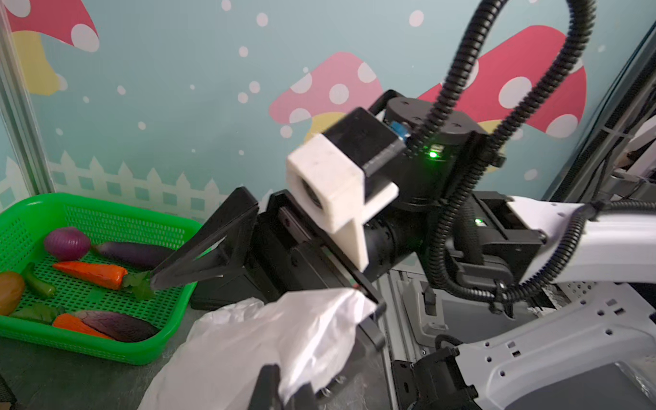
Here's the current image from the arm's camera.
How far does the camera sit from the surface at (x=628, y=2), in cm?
50.1 cm.

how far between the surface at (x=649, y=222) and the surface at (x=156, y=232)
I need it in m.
0.660 m.

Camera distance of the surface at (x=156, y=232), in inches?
23.3 in.

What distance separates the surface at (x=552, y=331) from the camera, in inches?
15.8 in.

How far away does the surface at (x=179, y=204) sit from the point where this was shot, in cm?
65.4 cm.

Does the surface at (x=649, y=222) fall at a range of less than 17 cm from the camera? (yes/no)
No.

